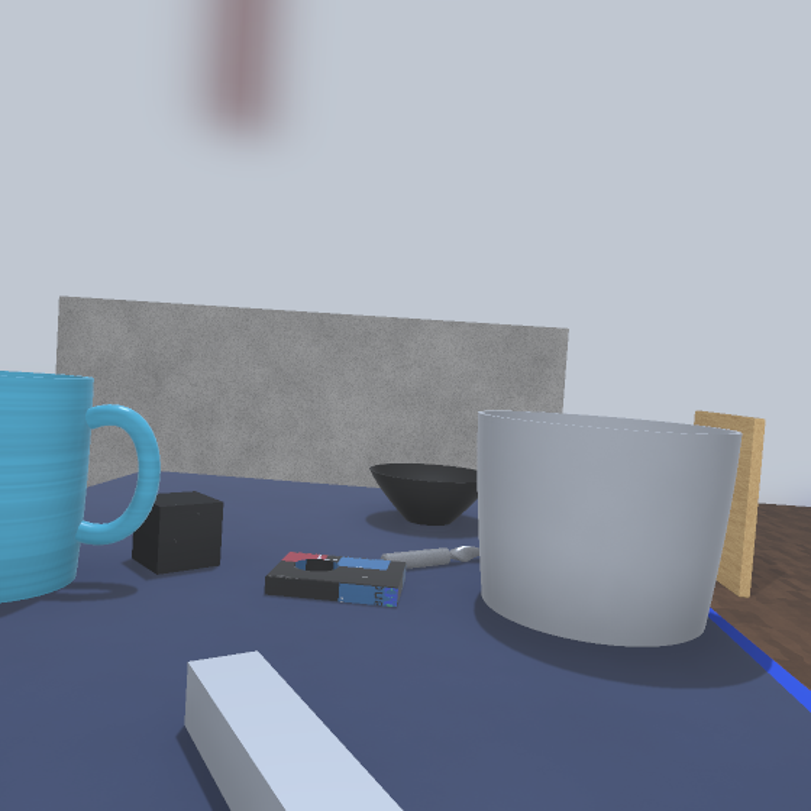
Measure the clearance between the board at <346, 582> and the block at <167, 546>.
0.035 m.

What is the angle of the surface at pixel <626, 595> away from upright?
7 deg.

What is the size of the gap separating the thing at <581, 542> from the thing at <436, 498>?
0.086 m.

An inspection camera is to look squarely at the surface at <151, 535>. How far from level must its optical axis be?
0 deg.

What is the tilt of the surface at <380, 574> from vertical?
90 deg.

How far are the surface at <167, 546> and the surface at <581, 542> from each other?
0.201 m.

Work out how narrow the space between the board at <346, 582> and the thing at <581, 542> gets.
0.038 m.

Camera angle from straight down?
87 deg.

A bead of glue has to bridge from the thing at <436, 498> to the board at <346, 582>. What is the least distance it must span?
0.110 m.

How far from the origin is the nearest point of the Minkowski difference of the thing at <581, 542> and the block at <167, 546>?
0.133 m.

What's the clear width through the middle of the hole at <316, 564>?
0.023 m.

